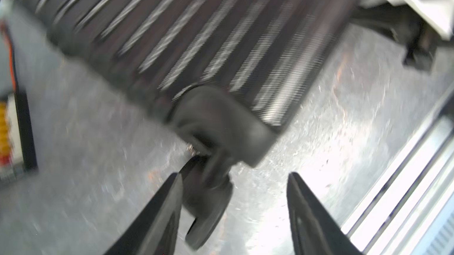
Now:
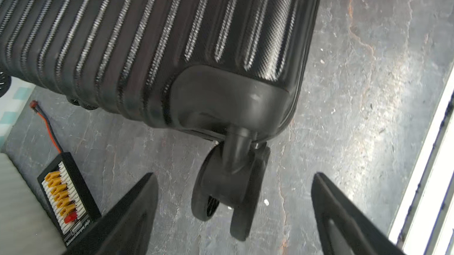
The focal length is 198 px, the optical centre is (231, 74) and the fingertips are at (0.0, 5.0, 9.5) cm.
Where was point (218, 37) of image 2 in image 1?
[237, 74]
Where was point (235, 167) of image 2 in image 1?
[213, 185]
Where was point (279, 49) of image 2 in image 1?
[285, 102]
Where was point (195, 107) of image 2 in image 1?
[198, 120]
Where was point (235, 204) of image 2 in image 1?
[200, 216]
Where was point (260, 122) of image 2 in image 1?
[249, 156]
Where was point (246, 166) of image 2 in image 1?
[221, 186]
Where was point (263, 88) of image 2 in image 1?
[261, 129]
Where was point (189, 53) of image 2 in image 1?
[209, 75]
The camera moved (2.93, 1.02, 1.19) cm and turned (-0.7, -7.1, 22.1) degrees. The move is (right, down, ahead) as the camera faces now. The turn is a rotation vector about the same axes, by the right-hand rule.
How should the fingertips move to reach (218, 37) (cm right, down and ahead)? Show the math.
Match in image 1: (237, 74)
Lens distortion: small
Without the rotation = (237, 74) rotated by (0.7, 7.1, -22.1) degrees = (260, 65)
Parallax in x = 260 - 218 = 42 px
Pixels from centre = 260 - 231 = 29 px
Depth = (focal length * move right - pixels from centre * move ahead) / parallax = (198 * 2.93 - 29 * 1.19) / 42 = (580.14 - 34.51) / 42 = 545.63 / 42 = 13.0 cm
Right of the camera = (x - centre x) * depth / focal length = (218 - 231) * 13.0 / 198 = -0.9 cm
Down from the camera = (y - centre y) * depth / focal length = (37 - 74) * 13.0 / 198 = -2.4 cm
Offset = (right, down, depth) - fingertips = (-0.9, -2.4, 13.0) - (0.0, 5.0, 9.5) = (-0.9, -7.4, 3.5) cm
Would the fingertips close on that exact spot? no
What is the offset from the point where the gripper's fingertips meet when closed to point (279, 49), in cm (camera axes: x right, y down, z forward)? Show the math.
Match in image 1: (285, 102)
Lens distortion: small
Without the rotation = (285, 102) rotated by (0.7, 7.1, -22.1) degrees = (318, 73)
Parallax in x = 318 - 279 = 39 px
Pixels from centre = 318 - 231 = 87 px
Depth = (focal length * move right - pixels from centre * move ahead) / parallax = (198 * 2.93 - 87 * 1.19) / 39 = (580.14 - 103.53) / 39 = 476.61 / 39 = 12.2 cm
Right of the camera ~ 2.9 cm
Down from the camera ~ -1.4 cm
Offset = (right, down, depth) - fingertips = (2.9, -1.4, 12.2) - (0.0, 5.0, 9.5) = (2.9, -6.4, 2.7) cm
Would the fingertips close on that exact spot? no
